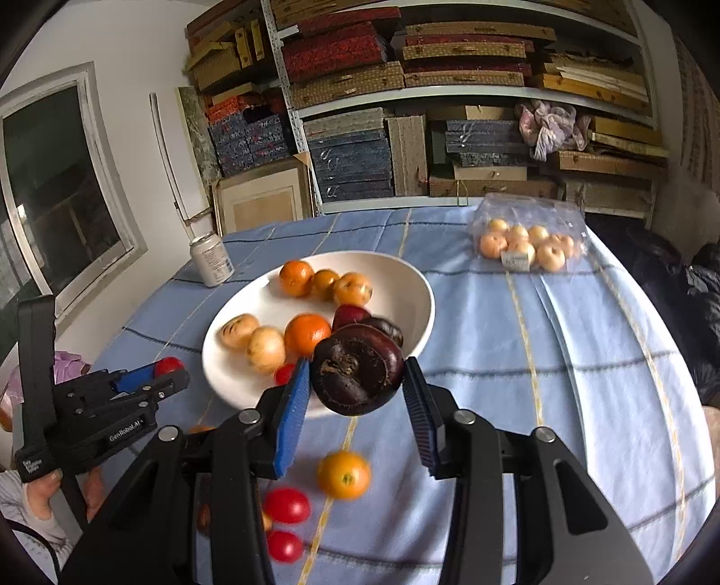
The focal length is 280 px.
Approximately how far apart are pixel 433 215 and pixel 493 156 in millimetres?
818

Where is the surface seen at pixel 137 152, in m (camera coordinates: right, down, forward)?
(-1.120, -0.739, 0.941)

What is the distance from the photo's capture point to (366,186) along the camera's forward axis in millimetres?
1290

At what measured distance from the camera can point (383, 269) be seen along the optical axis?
350 millimetres

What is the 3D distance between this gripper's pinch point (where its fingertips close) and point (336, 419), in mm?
115

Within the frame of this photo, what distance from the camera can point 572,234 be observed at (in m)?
0.264

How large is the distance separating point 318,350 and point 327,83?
1306 millimetres

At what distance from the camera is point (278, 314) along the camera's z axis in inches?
13.68

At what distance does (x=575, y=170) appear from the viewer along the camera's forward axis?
82.5 cm

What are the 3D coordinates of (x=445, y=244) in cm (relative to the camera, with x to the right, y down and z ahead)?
(14.2, -8.3, 41.9)

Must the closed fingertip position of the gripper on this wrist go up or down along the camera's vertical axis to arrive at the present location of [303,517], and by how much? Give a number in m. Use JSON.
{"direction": "down", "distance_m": 0.113}

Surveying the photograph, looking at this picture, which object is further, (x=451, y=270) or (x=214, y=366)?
(x=451, y=270)

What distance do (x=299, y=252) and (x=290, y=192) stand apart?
0.912 metres

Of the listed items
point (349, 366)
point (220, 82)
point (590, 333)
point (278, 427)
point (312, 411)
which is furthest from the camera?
point (220, 82)

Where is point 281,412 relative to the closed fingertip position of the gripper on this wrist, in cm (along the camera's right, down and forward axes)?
(-2.4, -0.1, -5.2)

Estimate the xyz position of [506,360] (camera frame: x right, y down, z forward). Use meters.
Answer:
(0.142, 0.060, 0.228)

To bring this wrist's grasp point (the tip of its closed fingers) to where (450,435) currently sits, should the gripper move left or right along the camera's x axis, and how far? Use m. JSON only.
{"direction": "right", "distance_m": 0.027}

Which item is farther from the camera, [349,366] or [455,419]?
[349,366]

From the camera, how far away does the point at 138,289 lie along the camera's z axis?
1.074 m

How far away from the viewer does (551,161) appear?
2.810 feet

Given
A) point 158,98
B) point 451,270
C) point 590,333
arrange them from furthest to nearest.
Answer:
1. point 158,98
2. point 451,270
3. point 590,333

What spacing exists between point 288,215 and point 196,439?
137.5 centimetres

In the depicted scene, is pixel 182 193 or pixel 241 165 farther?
pixel 241 165

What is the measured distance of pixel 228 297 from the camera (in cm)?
42.3

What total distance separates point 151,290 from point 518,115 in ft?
6.505

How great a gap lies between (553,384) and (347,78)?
4.253ft

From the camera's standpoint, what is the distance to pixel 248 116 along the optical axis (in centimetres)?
126.9
